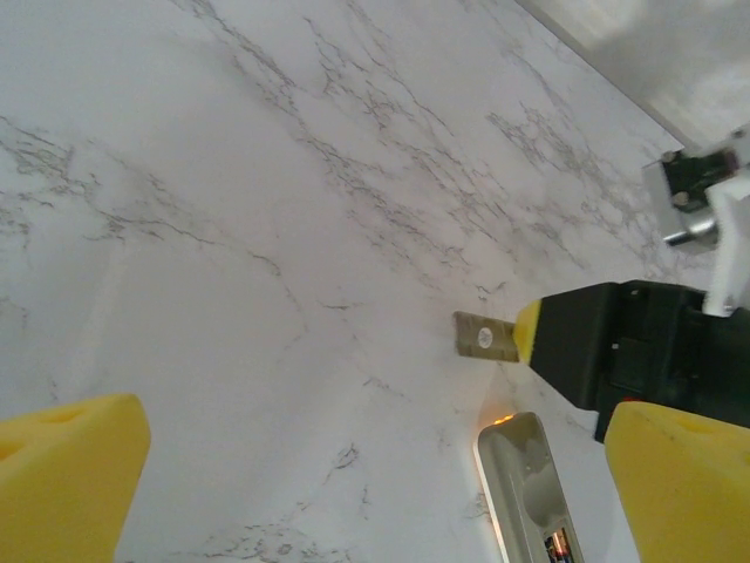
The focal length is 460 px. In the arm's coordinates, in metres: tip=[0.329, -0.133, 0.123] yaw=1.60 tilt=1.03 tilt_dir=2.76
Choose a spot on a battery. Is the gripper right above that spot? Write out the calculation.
Battery: pixel (560, 545)
Spot straight below the gripper: (219, 440)
Error right in the image ~ 0.177 m
Error up in the image ~ -0.046 m
Image right, in the arm's axes = (cos(yaw), sin(yaw)) = (cos(1.60), sin(1.60)) = (-0.029, 1.000)
Image up, in the arm's axes = (-sin(yaw), cos(yaw)) = (-1.000, -0.029)
Move = error right * image right + error up * image up = 0.177 * (-0.029, 1.000) + (-0.046) * (-1.000, -0.029) = (0.041, 0.178) m
Target = tip + move = (0.329, -0.133) + (0.041, 0.178) = (0.370, 0.045) m
Distance to move = sqrt(0.041**2 + 0.178**2) = 0.183 m
Lined up (within 0.02 m)? 0.183 >= 0.02, so no
